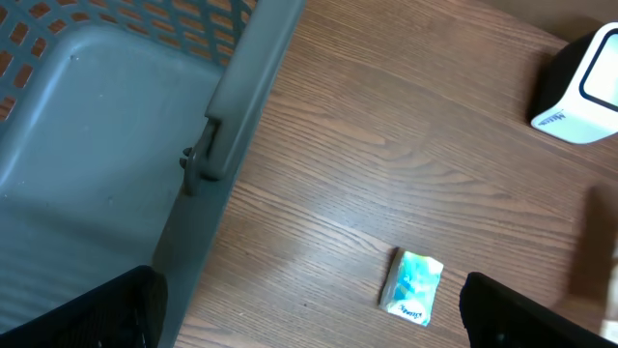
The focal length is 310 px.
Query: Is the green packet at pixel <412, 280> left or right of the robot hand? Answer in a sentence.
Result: I'm going with right.
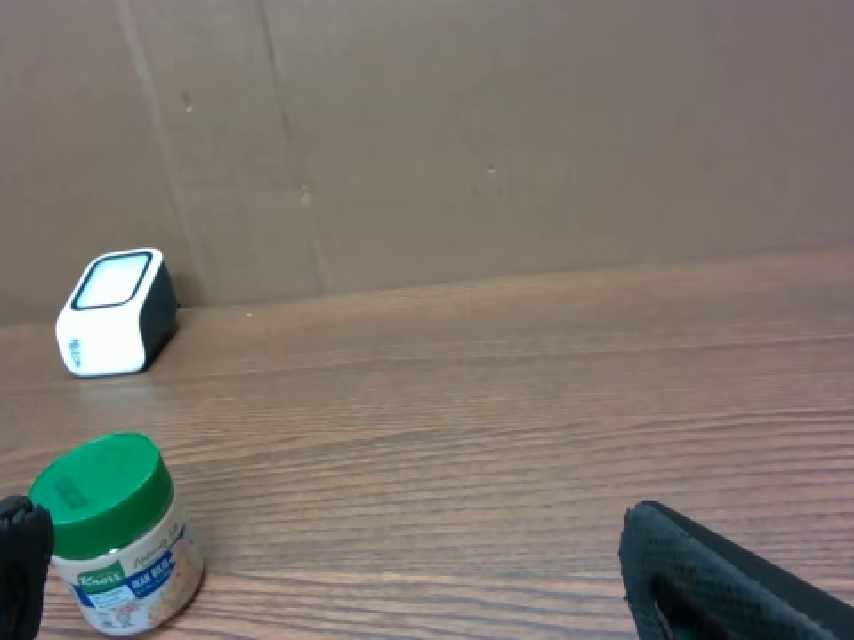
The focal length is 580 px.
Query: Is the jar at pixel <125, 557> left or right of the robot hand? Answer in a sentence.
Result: I'm going with left.
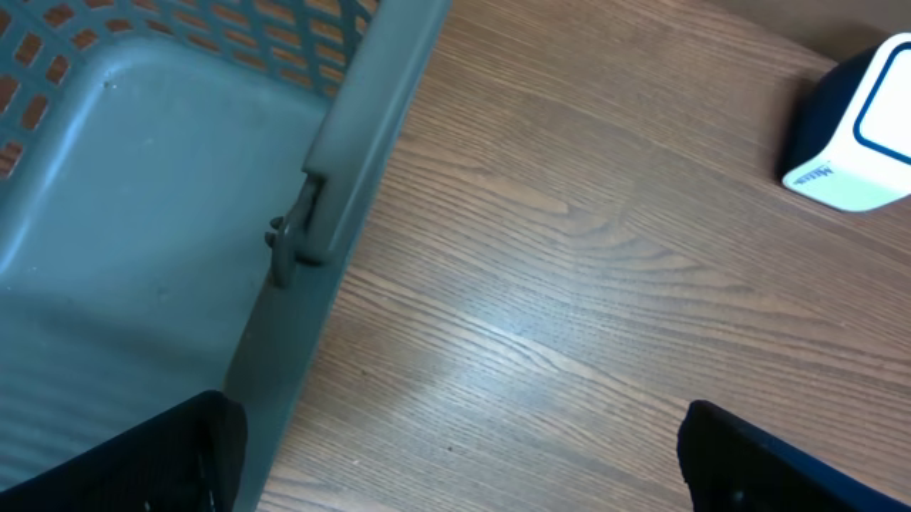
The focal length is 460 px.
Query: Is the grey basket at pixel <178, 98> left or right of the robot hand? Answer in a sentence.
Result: I'm going with left.
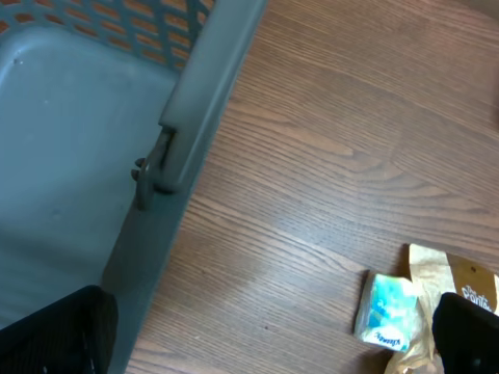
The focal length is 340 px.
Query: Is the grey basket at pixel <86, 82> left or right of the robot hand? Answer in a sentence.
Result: I'm going with left.
